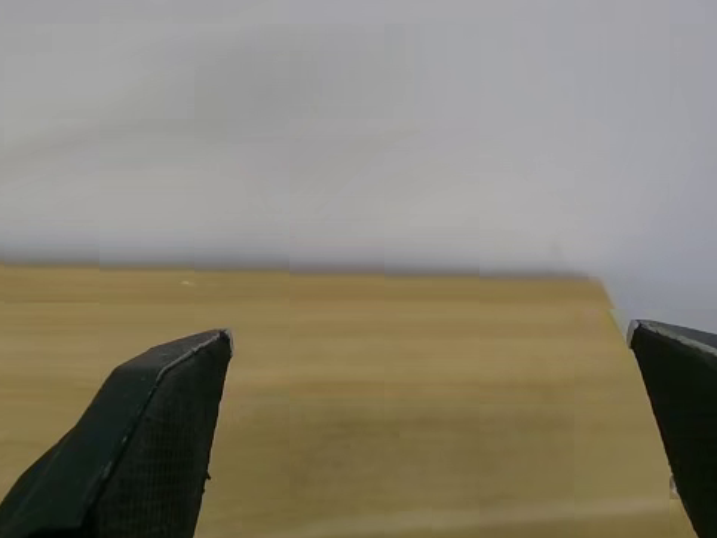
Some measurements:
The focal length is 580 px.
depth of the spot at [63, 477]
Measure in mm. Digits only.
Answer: 60
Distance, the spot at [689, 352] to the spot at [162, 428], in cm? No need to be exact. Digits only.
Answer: 7
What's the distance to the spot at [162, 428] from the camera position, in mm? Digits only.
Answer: 72
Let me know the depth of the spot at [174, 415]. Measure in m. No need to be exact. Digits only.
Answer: 0.08
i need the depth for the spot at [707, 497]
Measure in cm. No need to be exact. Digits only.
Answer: 7
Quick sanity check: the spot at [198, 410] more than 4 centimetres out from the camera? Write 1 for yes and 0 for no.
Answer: 1
